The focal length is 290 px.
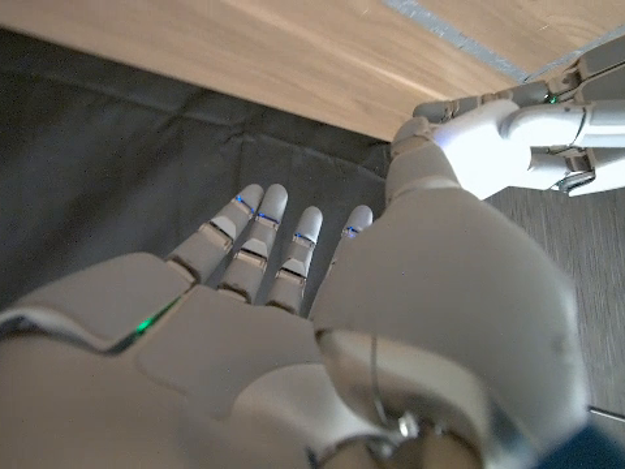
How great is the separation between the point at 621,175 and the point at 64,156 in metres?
0.575

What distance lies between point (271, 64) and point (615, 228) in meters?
1.673

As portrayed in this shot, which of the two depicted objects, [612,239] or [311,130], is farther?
[612,239]

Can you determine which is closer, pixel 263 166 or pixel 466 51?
pixel 466 51

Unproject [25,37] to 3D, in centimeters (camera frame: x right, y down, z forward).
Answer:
(-38.1, -24.1, 37.2)

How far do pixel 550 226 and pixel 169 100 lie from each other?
1.743m

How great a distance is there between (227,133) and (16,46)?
28.5 cm

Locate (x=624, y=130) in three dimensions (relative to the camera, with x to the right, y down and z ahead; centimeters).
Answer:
(18.0, -5.5, 17.9)

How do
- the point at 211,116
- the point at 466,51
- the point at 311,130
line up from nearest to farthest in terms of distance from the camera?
the point at 466,51 → the point at 211,116 → the point at 311,130

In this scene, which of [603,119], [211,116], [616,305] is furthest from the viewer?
[616,305]

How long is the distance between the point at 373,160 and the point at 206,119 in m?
0.405

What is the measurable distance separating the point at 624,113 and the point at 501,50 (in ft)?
1.104

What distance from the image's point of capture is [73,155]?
393 mm

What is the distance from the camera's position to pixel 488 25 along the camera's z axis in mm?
406

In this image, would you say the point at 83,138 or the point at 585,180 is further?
the point at 83,138

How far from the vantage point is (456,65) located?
18.80 inches

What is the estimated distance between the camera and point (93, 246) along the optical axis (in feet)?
1.307

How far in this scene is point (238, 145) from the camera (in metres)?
0.532

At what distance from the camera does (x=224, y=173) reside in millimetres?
515

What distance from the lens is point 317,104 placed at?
56.3 centimetres

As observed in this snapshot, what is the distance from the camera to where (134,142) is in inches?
17.19

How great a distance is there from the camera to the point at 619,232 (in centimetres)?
133.8

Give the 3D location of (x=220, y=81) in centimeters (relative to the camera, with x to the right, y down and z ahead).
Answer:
(-15.4, -23.4, 48.2)
